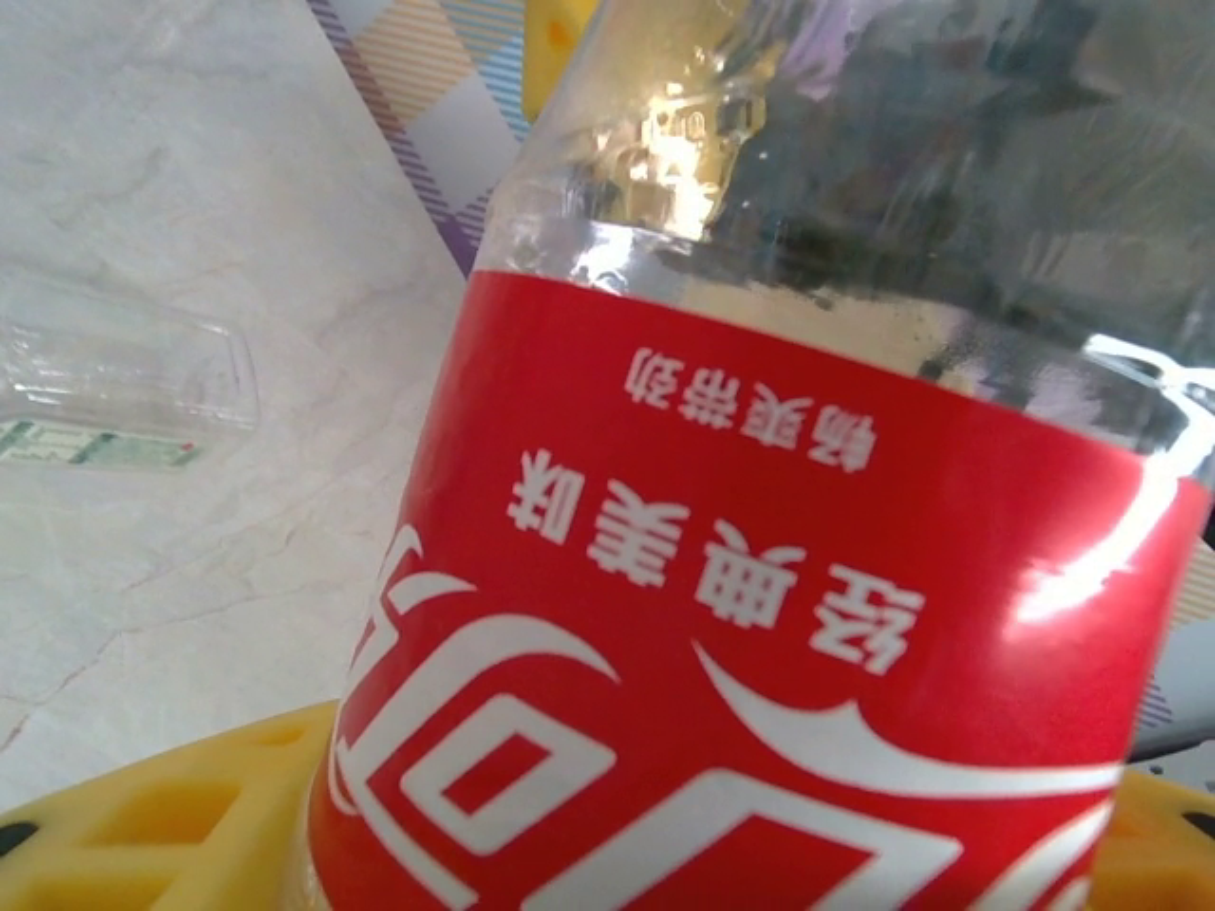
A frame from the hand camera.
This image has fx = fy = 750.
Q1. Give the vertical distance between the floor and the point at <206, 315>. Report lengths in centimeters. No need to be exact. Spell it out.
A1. Zero centimetres

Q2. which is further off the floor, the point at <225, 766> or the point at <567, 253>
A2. The point at <567, 253>

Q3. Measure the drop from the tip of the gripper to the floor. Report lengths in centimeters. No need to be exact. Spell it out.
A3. Twenty-four centimetres

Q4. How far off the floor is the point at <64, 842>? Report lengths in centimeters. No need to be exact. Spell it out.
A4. Twenty-two centimetres

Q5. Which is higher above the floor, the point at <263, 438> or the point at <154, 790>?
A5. The point at <154, 790>

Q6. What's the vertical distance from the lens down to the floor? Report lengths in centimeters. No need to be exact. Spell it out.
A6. Twenty-nine centimetres

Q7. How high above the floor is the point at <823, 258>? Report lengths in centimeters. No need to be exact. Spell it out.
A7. Twenty-eight centimetres

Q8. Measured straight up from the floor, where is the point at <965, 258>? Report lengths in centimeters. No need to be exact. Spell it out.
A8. Twenty-nine centimetres

